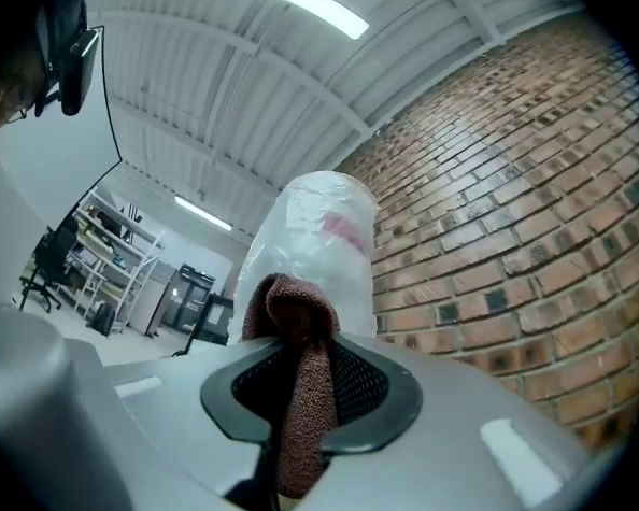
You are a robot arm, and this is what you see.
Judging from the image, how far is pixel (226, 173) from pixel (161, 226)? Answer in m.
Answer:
2.41 m
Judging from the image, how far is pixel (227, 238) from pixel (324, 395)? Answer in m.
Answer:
4.33 m
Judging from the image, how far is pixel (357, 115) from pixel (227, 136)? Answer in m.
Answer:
1.69 m
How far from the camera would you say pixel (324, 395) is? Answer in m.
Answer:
0.08 m
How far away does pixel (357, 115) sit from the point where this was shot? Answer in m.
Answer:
1.36 m
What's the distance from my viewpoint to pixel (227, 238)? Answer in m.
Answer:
3.71 m
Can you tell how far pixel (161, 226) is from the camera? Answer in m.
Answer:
2.86 m
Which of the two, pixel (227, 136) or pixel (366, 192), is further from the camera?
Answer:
Pixel (227, 136)
